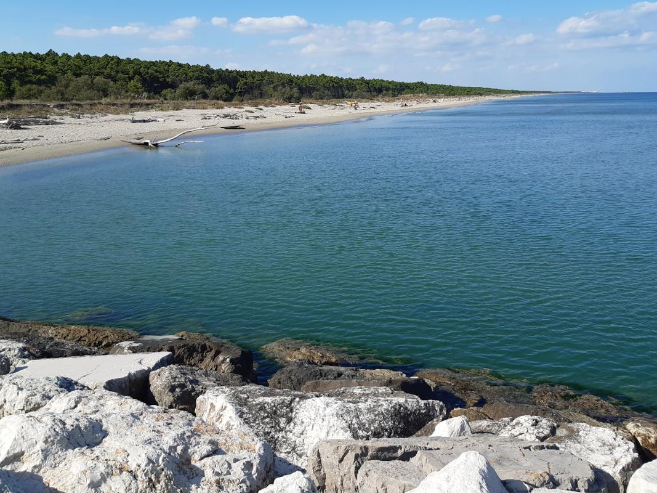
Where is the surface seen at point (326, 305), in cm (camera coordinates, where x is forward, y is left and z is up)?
(1700, 7, -169)

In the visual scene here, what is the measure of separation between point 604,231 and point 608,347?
1061 cm

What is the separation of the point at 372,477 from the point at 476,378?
691 cm

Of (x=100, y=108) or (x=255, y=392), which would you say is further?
(x=100, y=108)

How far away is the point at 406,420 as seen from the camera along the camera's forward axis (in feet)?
30.7

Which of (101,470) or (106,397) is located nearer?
(101,470)

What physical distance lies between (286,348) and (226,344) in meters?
1.52

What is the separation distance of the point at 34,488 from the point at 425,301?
12423 mm

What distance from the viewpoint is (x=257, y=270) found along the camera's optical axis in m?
20.0

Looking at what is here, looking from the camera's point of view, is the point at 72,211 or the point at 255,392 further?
the point at 72,211

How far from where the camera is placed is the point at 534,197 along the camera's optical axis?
30400mm

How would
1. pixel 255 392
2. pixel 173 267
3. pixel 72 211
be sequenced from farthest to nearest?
pixel 72 211 > pixel 173 267 > pixel 255 392

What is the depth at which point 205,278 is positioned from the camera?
63.5ft

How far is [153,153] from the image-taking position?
5032 cm

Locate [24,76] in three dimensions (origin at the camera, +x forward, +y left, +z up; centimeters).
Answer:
(6959, 3564, 1995)

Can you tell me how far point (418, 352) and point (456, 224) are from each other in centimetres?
1207

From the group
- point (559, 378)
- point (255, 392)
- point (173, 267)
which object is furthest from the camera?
point (173, 267)

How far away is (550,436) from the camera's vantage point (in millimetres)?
9259

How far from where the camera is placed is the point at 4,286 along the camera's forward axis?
18.9 meters

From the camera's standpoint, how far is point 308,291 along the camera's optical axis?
18039 mm

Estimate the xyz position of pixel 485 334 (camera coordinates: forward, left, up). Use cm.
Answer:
(1490, -398, -224)

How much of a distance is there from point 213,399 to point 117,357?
3.29 metres

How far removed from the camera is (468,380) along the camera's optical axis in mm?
12865
